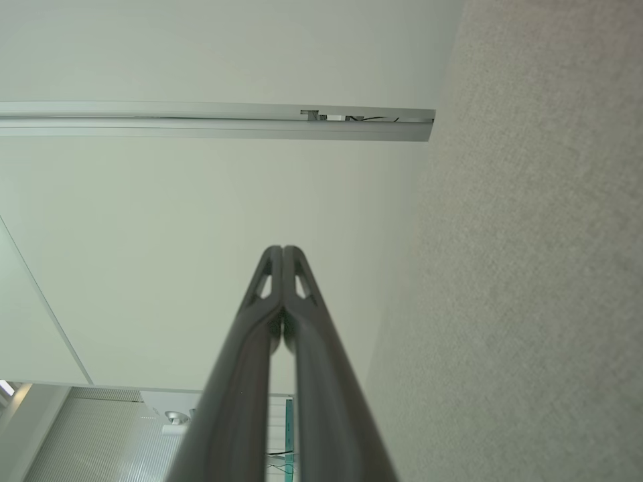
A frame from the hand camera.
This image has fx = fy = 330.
Depth to pixel (379, 188), please.
=> Approx. 74.0 centimeters.
Depth to pixel (441, 297), please.
=> Approx. 31.9 centimeters.
Depth to pixel (459, 165), please.
=> Approx. 30.0 centimeters.
Depth to pixel (319, 233), please.
=> Approx. 80.8 centimeters.
